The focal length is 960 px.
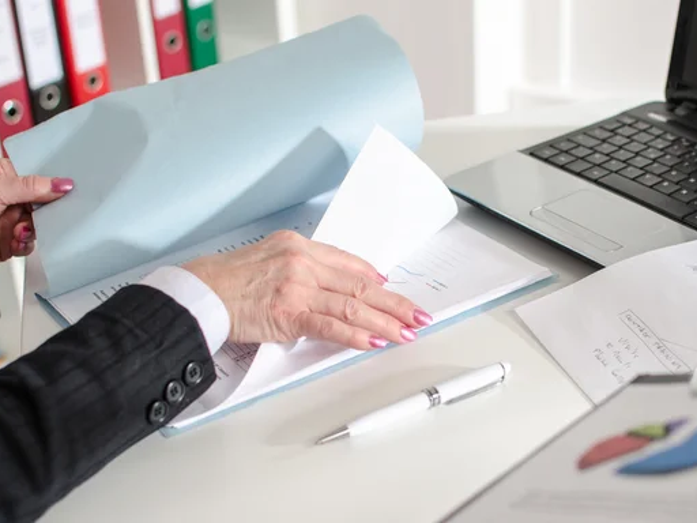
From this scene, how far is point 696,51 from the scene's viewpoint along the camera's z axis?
1.05 metres

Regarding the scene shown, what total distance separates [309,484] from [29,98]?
111 centimetres

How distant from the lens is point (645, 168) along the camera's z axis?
99cm

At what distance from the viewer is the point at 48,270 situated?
0.86m

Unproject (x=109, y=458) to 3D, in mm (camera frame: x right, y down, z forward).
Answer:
(-167, 138, 675)

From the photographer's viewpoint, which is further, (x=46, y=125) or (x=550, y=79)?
(x=550, y=79)

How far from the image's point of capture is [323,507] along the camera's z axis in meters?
0.63

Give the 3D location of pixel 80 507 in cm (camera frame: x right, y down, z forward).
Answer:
(-18, 17, 65)

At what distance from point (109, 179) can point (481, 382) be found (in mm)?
404

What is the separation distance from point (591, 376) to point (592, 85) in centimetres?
125

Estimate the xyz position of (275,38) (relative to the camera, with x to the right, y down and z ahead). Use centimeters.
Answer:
(-14, -43, 187)

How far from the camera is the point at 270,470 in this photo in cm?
66

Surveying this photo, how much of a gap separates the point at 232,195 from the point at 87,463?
336 mm

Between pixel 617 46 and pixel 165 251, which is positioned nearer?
pixel 165 251

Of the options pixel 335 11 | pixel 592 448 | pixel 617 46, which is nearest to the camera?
pixel 592 448

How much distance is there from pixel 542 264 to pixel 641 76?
1.02 metres

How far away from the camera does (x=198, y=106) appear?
3.10 ft

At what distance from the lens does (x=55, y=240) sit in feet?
2.85

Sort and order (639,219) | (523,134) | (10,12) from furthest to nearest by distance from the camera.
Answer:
1. (10,12)
2. (523,134)
3. (639,219)

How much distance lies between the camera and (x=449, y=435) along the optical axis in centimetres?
68

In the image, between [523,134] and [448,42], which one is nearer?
[523,134]

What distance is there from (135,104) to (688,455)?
695mm

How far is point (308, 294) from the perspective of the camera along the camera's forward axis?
79 cm
